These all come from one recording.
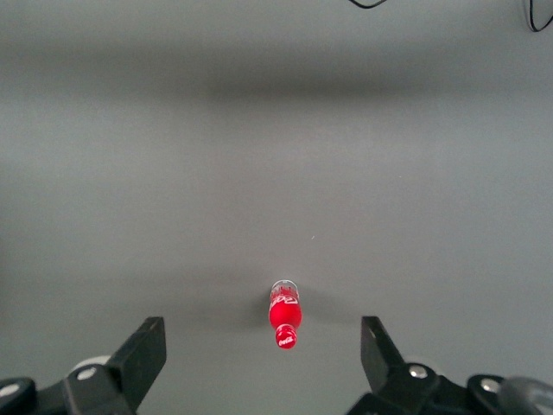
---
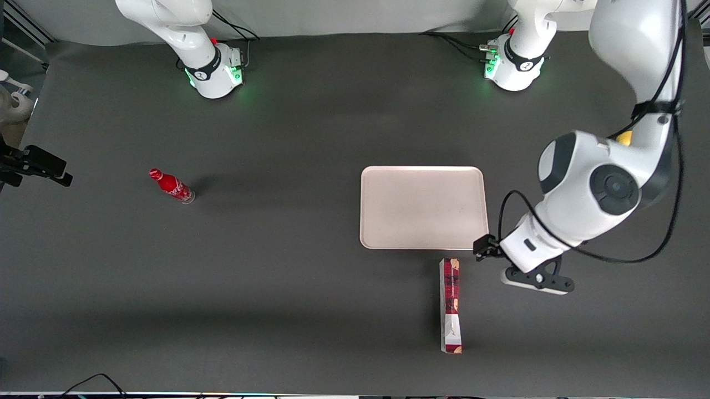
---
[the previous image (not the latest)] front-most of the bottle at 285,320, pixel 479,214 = The bottle at 285,320
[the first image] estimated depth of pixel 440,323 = 647 mm
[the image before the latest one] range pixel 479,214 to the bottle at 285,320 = 395 mm
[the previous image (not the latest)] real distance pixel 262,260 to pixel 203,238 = 115 mm
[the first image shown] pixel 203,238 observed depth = 629 mm
